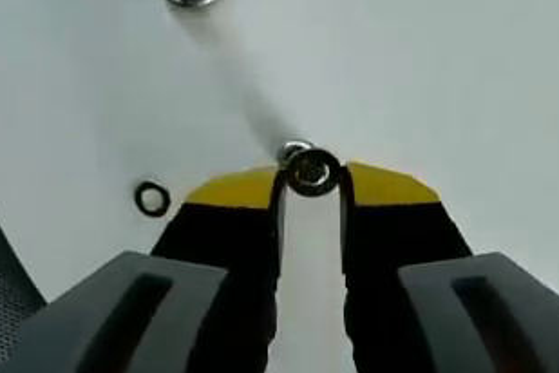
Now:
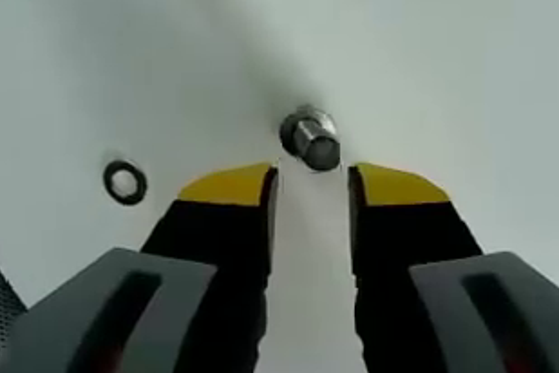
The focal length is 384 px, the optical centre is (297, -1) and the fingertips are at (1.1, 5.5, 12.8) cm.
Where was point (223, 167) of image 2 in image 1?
[233, 170]
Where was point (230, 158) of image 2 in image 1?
[240, 165]
